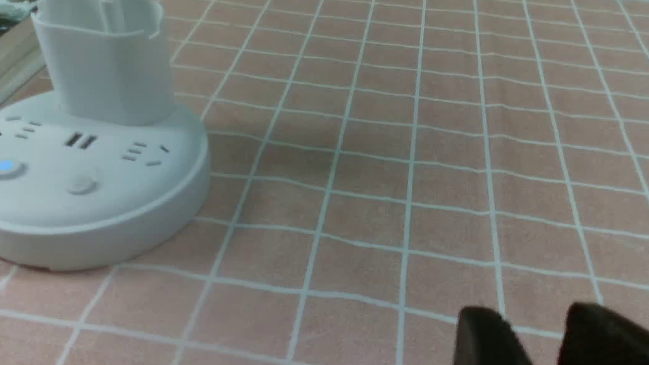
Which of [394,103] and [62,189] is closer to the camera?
[62,189]

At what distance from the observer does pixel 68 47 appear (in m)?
0.291

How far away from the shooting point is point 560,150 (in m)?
0.382

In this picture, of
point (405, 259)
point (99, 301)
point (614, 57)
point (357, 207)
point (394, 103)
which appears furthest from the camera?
point (614, 57)

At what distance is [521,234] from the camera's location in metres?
0.319

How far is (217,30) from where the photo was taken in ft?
1.595

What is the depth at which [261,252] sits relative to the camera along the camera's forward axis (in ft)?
0.969

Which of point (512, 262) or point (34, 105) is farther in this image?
point (34, 105)

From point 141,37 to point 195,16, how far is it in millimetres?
230

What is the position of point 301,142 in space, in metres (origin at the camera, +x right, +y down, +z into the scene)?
(-0.015, -0.027, 0.373)

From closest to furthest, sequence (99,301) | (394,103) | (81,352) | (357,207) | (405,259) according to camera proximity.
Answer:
1. (81,352)
2. (99,301)
3. (405,259)
4. (357,207)
5. (394,103)

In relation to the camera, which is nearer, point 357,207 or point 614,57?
point 357,207

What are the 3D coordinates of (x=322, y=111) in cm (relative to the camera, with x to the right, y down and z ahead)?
(-0.2, -5.0, 40.2)

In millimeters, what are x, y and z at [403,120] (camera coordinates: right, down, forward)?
(56, -44, 400)

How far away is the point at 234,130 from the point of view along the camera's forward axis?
0.377 metres

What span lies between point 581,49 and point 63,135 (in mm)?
421

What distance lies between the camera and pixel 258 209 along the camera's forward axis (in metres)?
0.320

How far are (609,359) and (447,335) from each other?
0.161 m

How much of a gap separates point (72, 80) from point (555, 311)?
276mm

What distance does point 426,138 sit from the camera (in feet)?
1.262

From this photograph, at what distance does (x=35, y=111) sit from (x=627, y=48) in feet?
1.553

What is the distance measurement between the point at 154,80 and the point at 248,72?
0.437 feet

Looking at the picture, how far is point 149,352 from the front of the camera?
0.805 feet
